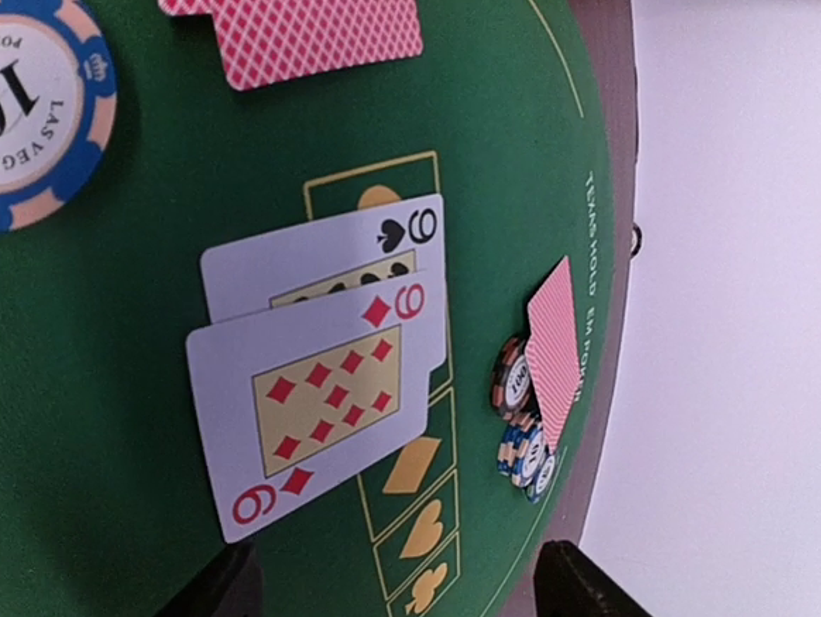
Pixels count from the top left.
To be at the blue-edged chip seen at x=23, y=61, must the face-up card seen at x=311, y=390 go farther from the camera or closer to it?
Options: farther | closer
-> closer
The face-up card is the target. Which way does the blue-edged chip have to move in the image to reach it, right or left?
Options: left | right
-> right
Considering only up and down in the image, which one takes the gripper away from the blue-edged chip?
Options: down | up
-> down
